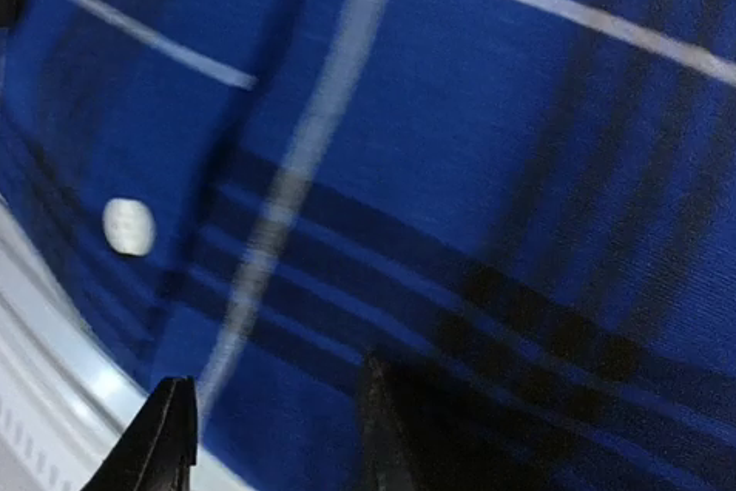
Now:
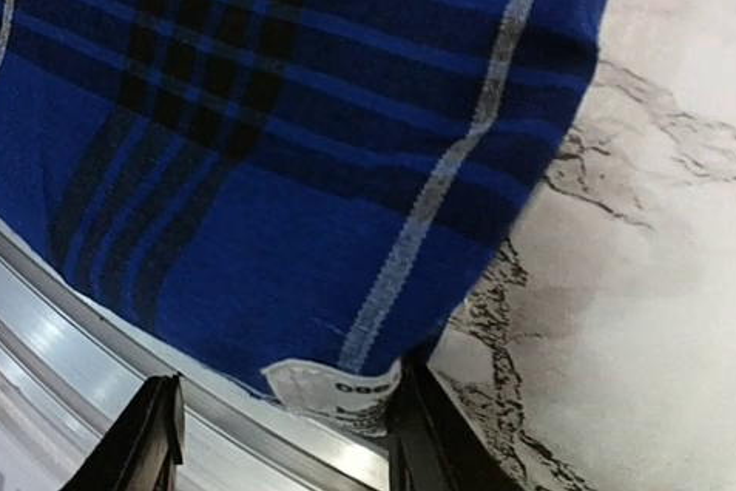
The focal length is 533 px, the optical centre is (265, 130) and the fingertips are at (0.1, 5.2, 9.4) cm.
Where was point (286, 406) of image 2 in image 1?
out of view
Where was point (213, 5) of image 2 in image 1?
[520, 362]
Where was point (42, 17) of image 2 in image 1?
[303, 321]
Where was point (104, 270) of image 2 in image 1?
out of view
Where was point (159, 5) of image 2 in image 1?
[456, 346]
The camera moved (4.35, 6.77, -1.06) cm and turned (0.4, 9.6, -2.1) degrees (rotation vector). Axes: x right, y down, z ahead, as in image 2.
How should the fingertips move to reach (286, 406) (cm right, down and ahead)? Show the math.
Same point in image 1: out of view, so can't triangulate
Depth by eye ≈ 7.9 cm
Right of the camera ≈ 0.4 cm
Down from the camera ≈ 4.5 cm
From the fingertips = (right, down, depth) − fingertips = (0.4, 4.5, 7.9) − (0.1, 5.2, 9.4) = (0.3, -0.7, -1.5) cm
Between the fingers? maybe
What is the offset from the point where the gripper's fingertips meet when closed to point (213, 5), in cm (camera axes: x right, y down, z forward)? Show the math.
Same point in image 1: (520, 362)
Lens distortion: too large to triangulate
Depth by eye ≈ 9.6 cm
Right of the camera = (x − centre x) × depth ÷ focal length = (213 − 265) × 9.6 ÷ 533 = -0.9 cm
Down from the camera = (y − centre y) × depth ÷ focal length = (5 − 130) × 9.6 ÷ 533 = -2.3 cm
From the fingertips = (right, down, depth) − fingertips = (-0.9, -2.3, 9.6) − (0.1, 5.2, 9.4) = (-1.0, -7.5, 0.2) cm
Between the fingers? no
